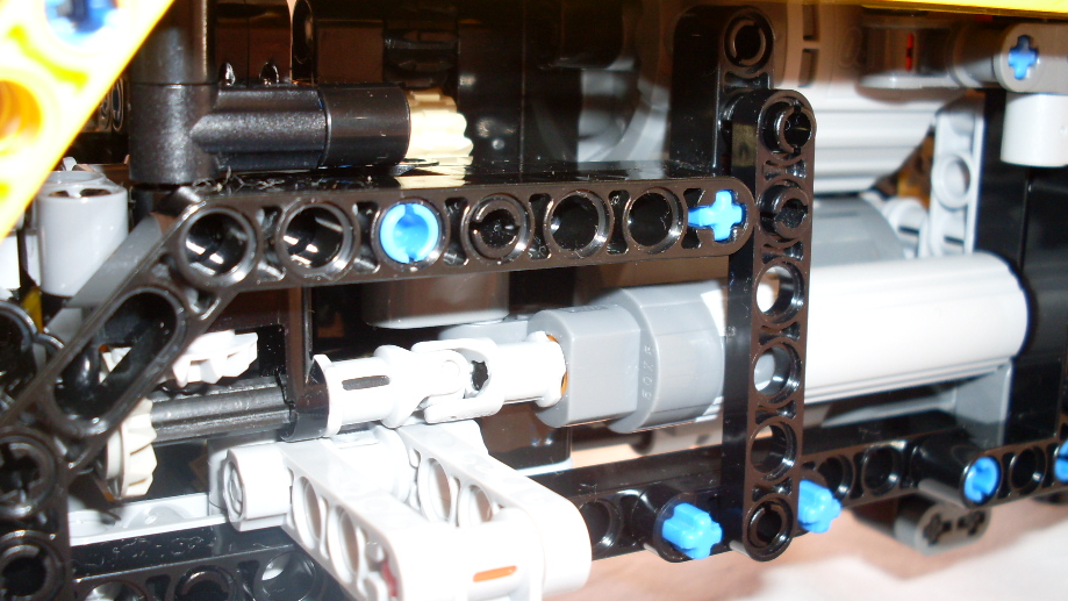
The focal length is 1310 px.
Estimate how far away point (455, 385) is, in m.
0.120
